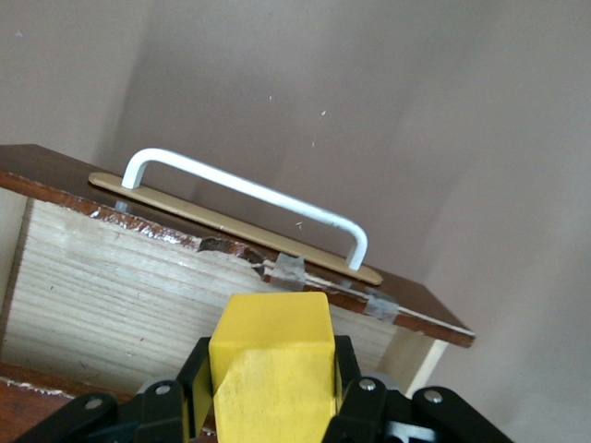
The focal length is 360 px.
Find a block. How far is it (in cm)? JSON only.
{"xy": [272, 364], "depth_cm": 13.4}
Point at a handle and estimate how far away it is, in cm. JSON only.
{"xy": [245, 189], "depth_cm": 23.3}
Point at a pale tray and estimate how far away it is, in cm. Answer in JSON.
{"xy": [120, 295], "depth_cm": 27.4}
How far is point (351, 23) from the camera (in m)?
0.34
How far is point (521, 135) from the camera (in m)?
0.38
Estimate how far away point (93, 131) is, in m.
0.35
